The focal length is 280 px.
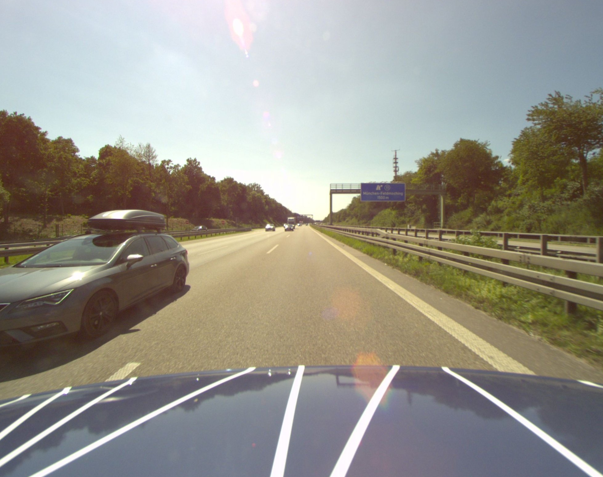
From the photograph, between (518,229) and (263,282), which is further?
(518,229)

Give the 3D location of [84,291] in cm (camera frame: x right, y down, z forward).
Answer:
(-295, 72, 384)

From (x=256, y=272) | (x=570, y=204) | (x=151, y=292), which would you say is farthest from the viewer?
(x=570, y=204)

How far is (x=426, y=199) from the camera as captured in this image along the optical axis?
196 feet

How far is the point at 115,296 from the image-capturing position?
170 inches

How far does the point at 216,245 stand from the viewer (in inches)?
900

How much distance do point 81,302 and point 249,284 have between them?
4.42 metres

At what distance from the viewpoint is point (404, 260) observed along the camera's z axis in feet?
34.2

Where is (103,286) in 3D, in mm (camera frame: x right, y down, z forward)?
(-2905, 694, 4153)

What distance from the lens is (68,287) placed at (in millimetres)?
3816

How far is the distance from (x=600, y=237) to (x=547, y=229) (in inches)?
229

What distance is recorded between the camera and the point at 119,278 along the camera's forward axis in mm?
4562

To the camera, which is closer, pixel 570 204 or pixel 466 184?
pixel 570 204

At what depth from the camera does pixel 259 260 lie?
1288 centimetres

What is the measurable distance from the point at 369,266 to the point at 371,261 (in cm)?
132

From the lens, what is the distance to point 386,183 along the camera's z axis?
163ft

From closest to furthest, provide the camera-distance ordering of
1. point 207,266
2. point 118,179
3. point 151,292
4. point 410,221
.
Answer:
point 151,292, point 207,266, point 118,179, point 410,221

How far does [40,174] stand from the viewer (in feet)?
143

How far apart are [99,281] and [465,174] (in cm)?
5570

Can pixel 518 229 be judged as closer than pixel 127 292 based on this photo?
No

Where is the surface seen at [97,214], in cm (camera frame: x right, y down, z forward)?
(-4579, -550, 6290)

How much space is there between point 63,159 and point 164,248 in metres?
48.5

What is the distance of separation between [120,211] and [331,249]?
6824cm
